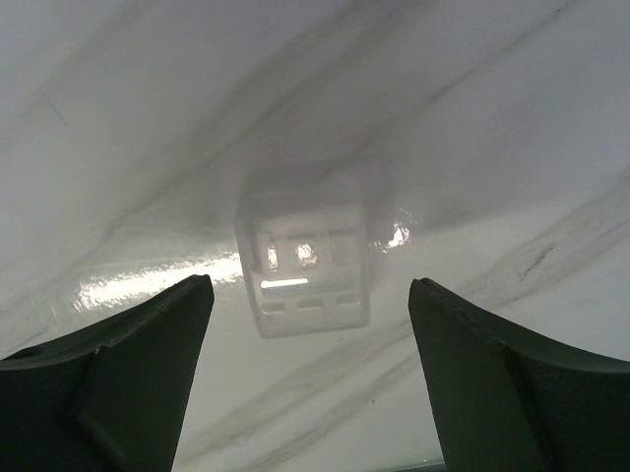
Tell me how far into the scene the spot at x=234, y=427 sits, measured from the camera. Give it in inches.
Depth: 8.6 in.
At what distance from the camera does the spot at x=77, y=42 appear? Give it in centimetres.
Estimated at 12.9 cm.
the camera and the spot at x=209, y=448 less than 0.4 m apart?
Yes
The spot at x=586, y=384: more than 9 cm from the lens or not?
No
